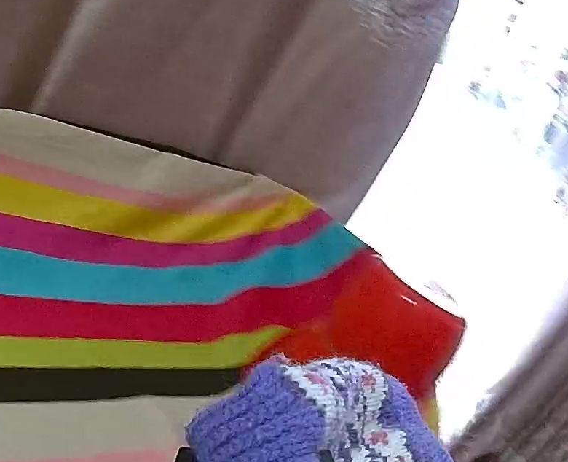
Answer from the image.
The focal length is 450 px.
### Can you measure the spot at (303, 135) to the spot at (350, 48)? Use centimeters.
15.5

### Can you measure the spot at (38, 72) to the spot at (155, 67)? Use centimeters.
14.4

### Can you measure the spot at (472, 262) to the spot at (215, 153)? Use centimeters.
83.0

